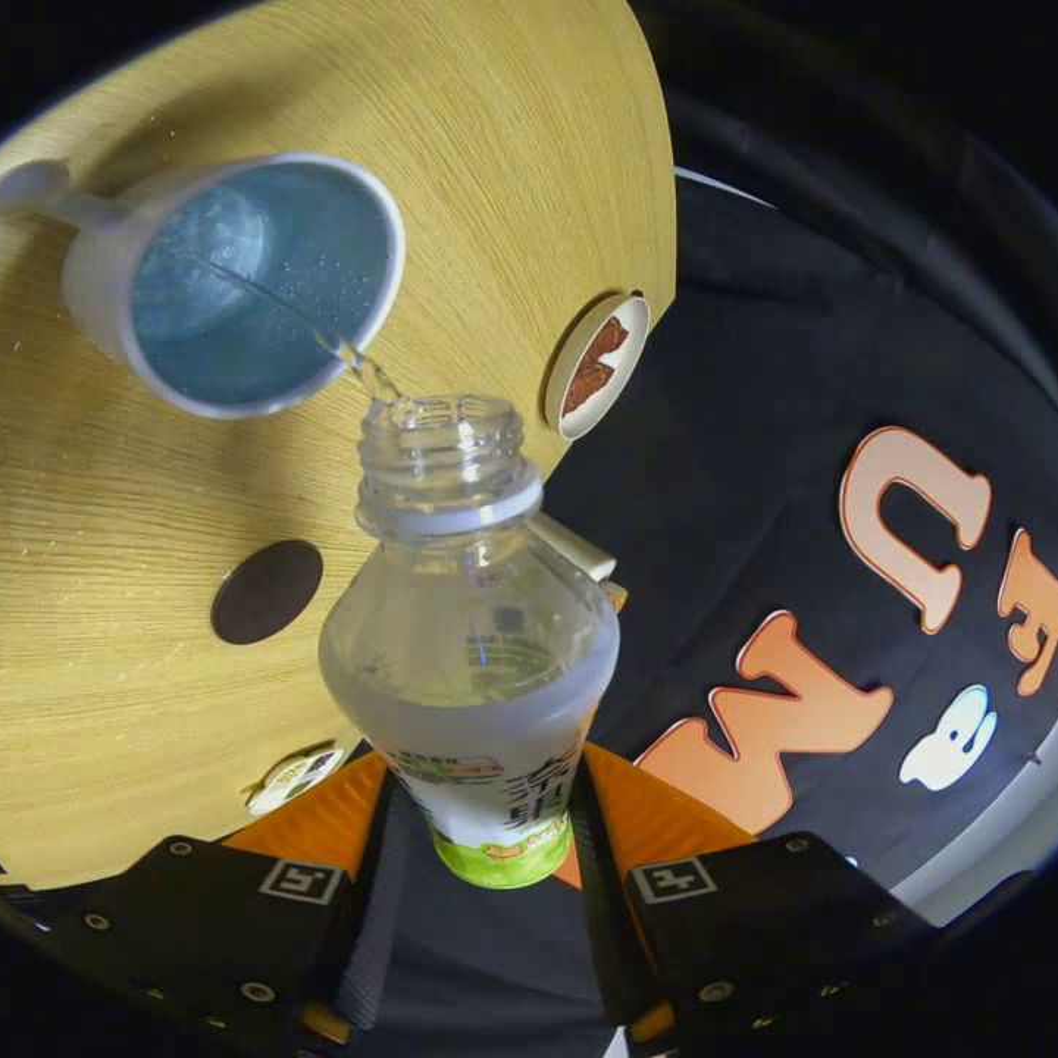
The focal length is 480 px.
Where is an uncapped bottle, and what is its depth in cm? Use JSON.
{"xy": [469, 647], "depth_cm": 7.9}
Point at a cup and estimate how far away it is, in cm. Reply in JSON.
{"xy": [231, 287], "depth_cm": 14.8}
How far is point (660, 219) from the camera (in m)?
0.436
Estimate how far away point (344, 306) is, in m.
0.146
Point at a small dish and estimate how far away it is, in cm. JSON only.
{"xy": [598, 368], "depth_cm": 54.2}
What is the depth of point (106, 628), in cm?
23.4
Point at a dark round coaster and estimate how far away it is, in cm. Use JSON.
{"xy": [266, 591], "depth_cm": 36.1}
